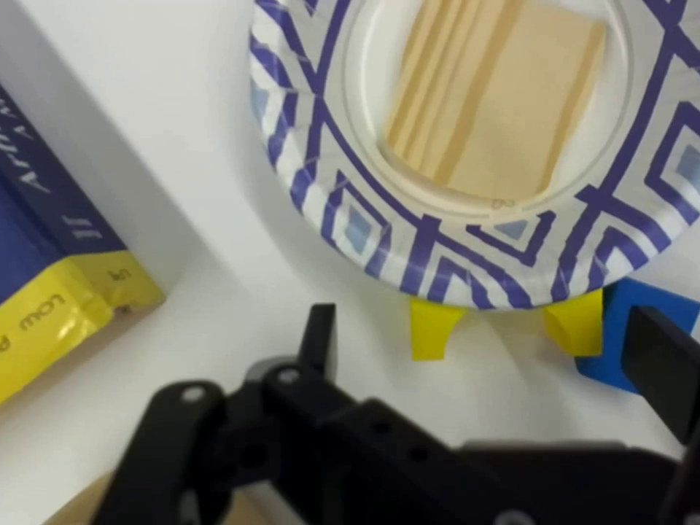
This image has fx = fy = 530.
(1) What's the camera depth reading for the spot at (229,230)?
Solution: 20.3 cm
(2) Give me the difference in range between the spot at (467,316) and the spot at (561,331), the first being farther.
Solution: 2.9 cm
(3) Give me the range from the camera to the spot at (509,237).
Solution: 17.8 cm
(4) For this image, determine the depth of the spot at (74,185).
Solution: 20.3 cm
